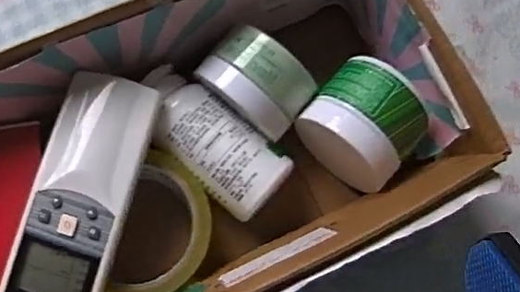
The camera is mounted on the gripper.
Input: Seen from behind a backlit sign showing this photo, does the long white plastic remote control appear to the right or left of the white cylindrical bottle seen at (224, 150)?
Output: right
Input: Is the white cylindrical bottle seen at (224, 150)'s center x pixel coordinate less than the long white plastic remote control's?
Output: no
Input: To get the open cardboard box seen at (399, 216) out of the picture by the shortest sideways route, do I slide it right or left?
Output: right
